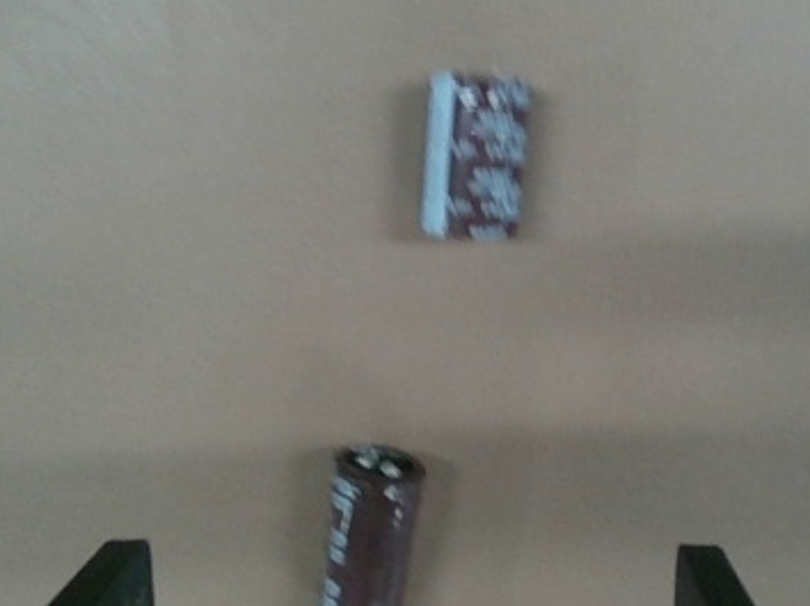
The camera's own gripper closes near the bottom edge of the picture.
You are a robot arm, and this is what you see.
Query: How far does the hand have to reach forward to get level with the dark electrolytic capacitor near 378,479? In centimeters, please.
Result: ~10.2 cm.
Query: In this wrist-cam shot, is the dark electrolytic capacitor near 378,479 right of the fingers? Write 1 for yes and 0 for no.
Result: 0
